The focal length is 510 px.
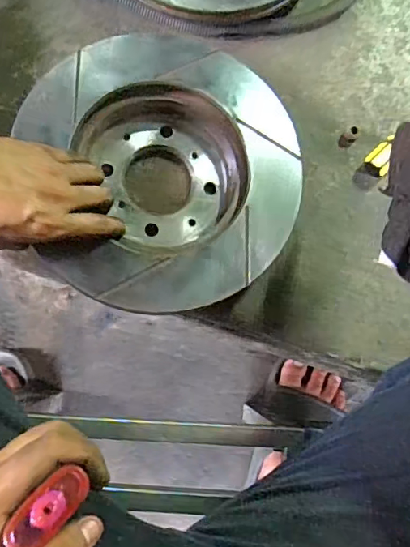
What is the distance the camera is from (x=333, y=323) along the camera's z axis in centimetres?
49.3

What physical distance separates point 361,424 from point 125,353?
402 mm

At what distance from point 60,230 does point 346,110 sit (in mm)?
317

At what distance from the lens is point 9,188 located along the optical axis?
37.0 centimetres

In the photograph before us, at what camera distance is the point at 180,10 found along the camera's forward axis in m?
0.488

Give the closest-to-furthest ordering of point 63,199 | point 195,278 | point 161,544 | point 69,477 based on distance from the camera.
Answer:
point 69,477, point 161,544, point 63,199, point 195,278

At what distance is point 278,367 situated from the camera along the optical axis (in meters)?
0.689

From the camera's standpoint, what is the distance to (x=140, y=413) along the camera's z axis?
27.80 inches

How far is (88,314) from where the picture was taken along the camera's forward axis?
0.709m

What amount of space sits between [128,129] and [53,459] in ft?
1.037

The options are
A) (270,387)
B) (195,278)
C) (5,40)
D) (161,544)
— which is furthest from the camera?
(270,387)

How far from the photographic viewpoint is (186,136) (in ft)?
1.628

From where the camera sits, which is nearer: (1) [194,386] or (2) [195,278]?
(2) [195,278]

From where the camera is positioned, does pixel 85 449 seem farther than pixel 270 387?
No

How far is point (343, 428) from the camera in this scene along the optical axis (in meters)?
0.392

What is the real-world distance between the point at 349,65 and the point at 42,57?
1.033 feet

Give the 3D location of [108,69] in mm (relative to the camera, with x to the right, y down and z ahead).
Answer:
(-86, -182, 451)

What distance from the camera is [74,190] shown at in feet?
1.303

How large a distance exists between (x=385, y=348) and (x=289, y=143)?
21.6cm

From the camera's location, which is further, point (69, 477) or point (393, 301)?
point (393, 301)

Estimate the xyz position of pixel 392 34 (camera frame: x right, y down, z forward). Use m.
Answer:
(0.200, -0.255, 0.539)

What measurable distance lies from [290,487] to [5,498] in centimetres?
20.2

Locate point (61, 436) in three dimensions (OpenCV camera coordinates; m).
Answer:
(-0.078, 0.089, 0.281)
